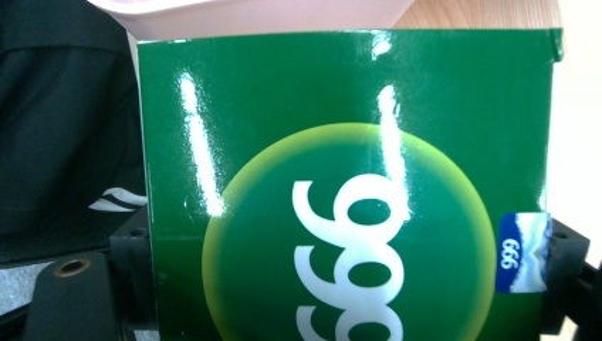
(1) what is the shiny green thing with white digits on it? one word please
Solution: box
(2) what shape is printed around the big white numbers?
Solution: it's a circle with a yellow-green edge.
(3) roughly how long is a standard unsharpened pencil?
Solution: about 19 cm
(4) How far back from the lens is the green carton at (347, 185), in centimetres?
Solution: Somewhere near 6.2 centimeters.
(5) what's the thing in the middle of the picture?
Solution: a green box with numbers on it
